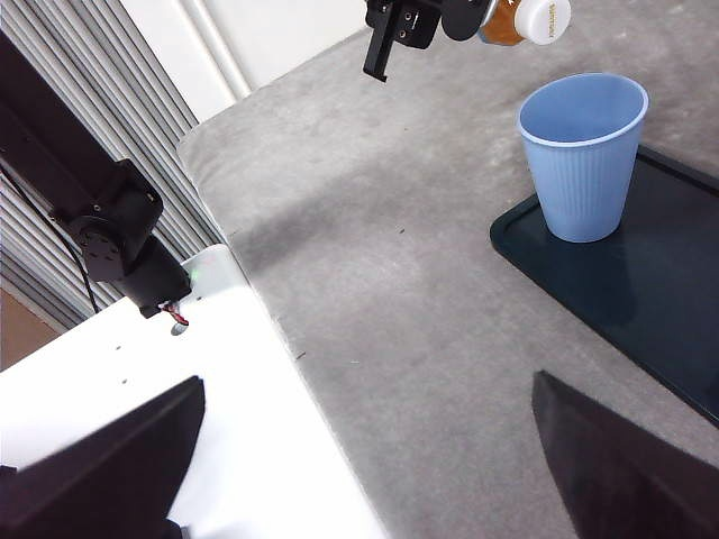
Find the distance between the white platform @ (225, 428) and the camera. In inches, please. 16.2 inches
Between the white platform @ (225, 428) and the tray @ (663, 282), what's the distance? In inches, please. 13.8 inches
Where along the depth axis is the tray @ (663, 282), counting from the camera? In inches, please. 14.3 inches
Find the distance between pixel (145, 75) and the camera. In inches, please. 46.2 inches
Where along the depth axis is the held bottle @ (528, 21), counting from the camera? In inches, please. 14.3 inches
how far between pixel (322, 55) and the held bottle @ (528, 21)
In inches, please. 21.9 inches
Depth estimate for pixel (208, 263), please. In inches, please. 22.4 inches
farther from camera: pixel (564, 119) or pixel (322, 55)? Pixel (322, 55)
